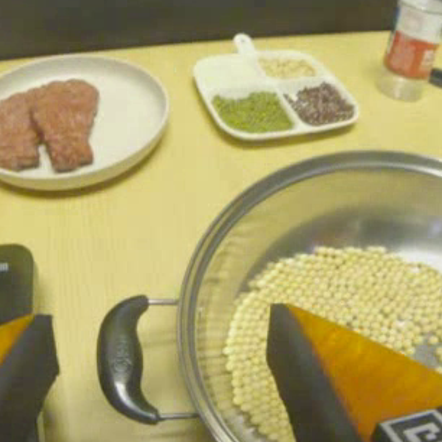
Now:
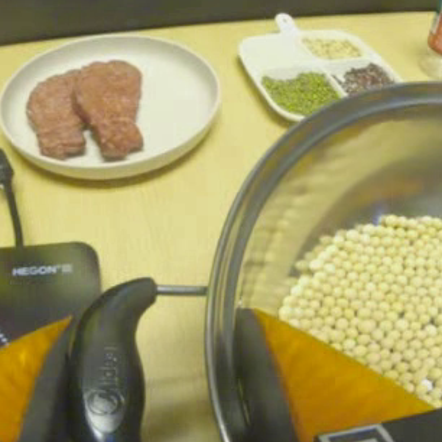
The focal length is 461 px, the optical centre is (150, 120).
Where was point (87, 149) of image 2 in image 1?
[40, 162]
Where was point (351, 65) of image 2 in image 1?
[304, 84]
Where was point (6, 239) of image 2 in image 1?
out of view
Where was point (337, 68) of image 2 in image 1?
[289, 87]
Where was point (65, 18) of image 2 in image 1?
[31, 37]
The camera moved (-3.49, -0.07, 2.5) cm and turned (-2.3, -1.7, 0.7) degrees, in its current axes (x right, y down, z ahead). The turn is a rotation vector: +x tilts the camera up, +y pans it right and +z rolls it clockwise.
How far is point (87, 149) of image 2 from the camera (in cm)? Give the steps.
Same point in image 1: (40, 162)
Lens distortion: too large to triangulate
Depth ≈ 40.9 cm
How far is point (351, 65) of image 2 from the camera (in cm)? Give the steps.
Same point in image 1: (304, 84)
Lens distortion: too large to triangulate
Depth ≈ 47.0 cm
